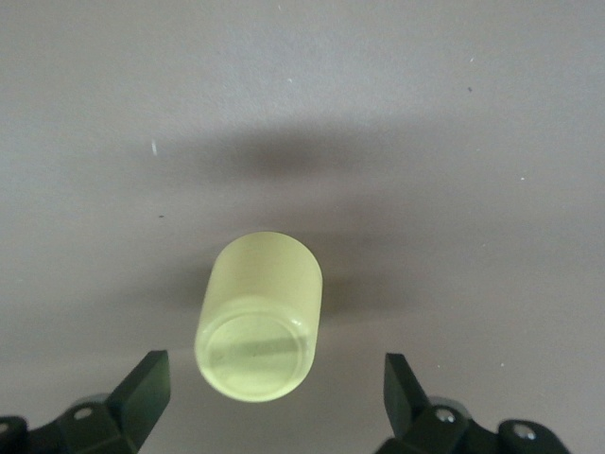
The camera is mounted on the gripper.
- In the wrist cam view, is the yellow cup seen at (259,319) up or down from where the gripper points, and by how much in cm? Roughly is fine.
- up 2 centimetres
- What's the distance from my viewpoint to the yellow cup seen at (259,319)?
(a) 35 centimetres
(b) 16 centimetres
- b
